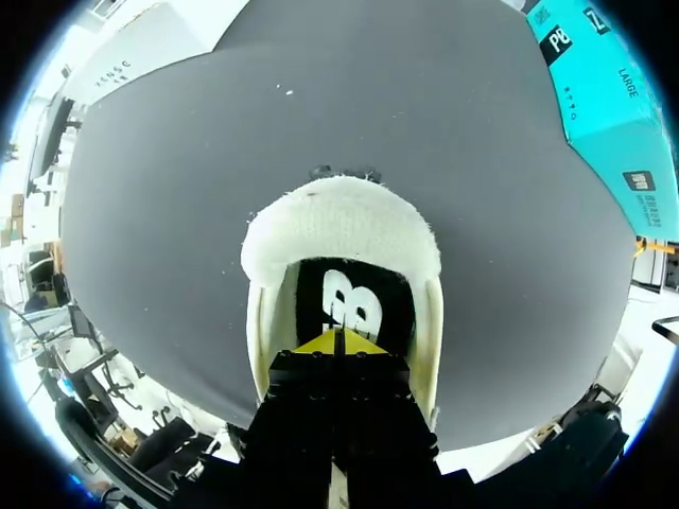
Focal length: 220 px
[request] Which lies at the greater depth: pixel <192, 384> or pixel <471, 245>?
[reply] Pixel <192, 384>
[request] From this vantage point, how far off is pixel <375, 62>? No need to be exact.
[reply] 14 centimeters
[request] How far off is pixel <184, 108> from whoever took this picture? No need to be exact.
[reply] 15 centimeters
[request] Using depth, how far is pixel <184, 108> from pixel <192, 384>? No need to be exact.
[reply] 30 centimeters
